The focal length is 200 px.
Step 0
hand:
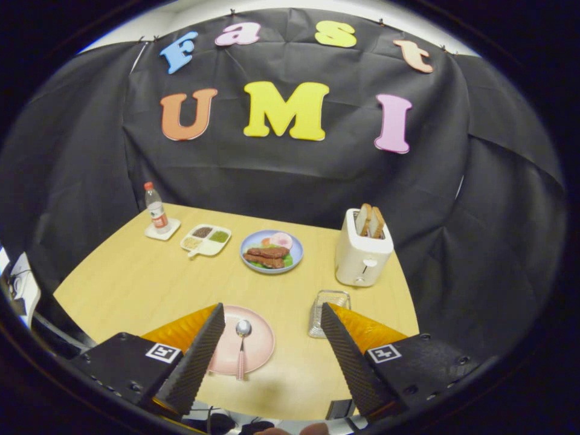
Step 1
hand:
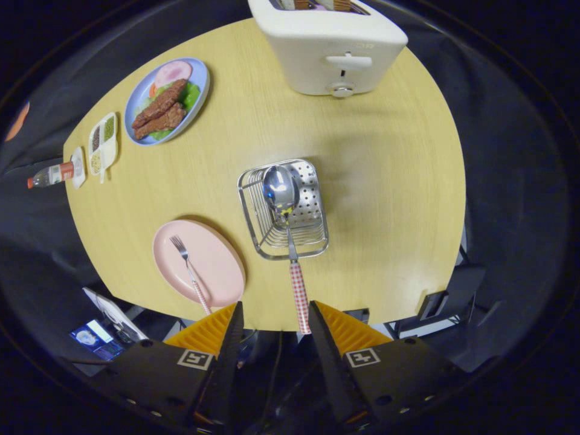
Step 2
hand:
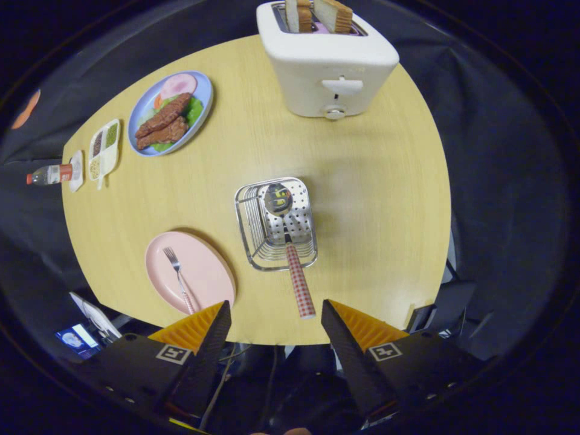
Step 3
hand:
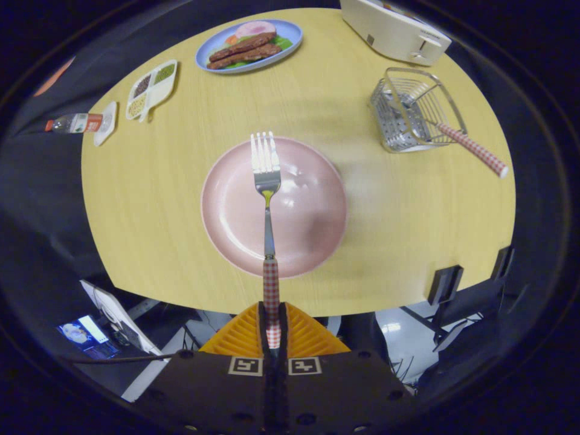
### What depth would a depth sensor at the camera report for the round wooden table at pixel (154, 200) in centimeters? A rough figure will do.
~31 centimeters

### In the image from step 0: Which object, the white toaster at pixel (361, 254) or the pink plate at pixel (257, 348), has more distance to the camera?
the white toaster

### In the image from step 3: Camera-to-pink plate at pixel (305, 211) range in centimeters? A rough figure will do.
~25 centimeters

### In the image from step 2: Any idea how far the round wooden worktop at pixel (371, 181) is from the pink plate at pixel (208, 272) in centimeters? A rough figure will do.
~31 centimeters

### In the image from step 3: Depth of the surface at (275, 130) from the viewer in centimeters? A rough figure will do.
~25 centimeters

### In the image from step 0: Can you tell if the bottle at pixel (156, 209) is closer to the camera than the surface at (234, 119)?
yes

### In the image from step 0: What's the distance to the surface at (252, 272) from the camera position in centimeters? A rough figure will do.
~54 centimeters

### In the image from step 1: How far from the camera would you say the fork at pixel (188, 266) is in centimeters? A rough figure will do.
~33 centimeters

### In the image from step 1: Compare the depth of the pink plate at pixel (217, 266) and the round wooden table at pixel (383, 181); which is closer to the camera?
the round wooden table

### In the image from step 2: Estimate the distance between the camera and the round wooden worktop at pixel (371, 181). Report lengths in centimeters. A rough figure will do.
~26 centimeters

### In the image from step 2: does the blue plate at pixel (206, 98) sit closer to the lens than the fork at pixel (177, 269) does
yes

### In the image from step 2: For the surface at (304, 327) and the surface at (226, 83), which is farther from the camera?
the surface at (304, 327)

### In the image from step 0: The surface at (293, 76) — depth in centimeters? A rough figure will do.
~60 centimeters

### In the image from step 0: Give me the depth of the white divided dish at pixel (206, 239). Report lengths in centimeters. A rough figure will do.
~63 centimeters

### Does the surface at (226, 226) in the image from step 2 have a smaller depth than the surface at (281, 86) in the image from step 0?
yes

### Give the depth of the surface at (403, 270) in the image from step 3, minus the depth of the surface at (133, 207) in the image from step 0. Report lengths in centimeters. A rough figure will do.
-66 centimeters

